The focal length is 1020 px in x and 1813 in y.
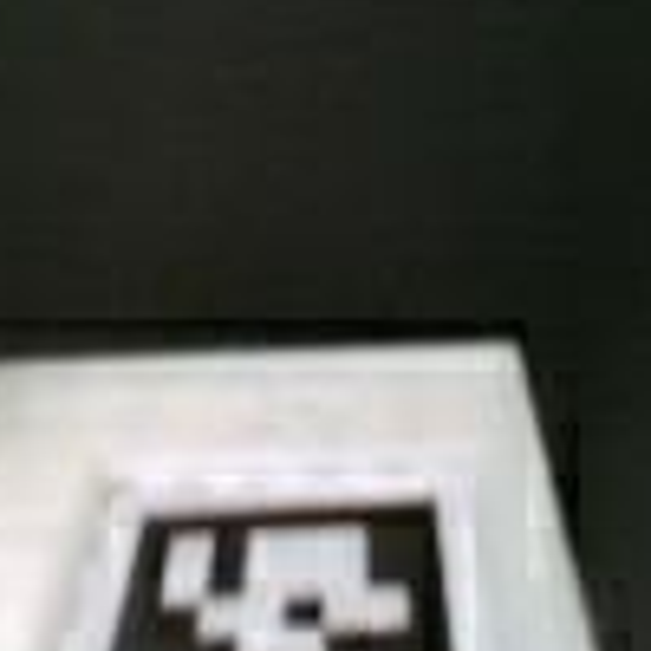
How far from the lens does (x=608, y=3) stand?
3.55 inches

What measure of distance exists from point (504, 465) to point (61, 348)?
44mm

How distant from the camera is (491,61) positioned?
0.300 feet

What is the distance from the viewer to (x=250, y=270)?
0.10m

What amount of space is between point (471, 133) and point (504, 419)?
0.02 meters

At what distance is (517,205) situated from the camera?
0.09m

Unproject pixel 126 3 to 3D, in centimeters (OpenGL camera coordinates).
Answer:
(-1.8, 1.6, -9.1)

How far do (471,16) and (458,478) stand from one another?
28 mm

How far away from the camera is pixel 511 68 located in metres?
0.09

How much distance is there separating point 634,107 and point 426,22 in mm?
20

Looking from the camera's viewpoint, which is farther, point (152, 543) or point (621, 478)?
point (621, 478)

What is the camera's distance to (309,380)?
84 millimetres

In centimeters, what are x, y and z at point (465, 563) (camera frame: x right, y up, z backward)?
(0.9, -0.9, -6.7)

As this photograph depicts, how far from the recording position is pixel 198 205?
94 mm

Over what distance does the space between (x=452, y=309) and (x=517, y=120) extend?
0.01 meters

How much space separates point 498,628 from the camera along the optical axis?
63 mm

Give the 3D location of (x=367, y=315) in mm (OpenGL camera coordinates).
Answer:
(4, 1, -95)

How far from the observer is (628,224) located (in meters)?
0.09

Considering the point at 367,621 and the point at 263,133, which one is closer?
the point at 367,621
